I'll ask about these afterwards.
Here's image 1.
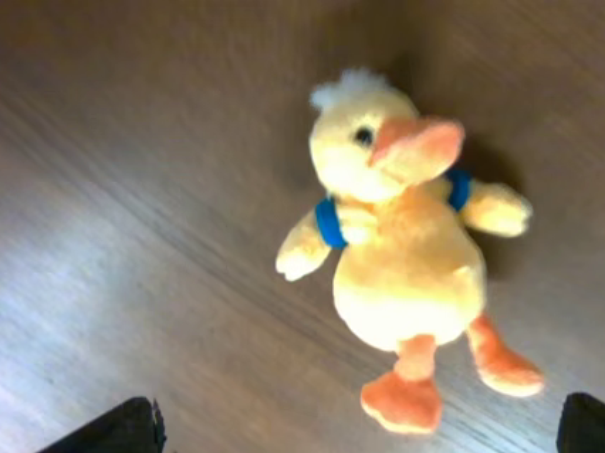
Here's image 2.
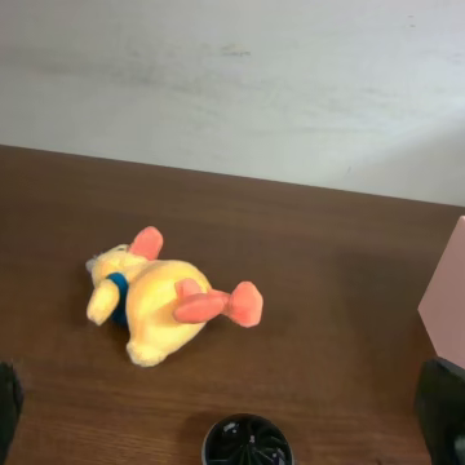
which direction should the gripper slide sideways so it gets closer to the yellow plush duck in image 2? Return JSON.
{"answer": "left"}

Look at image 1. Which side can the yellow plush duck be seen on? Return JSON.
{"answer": "right"}

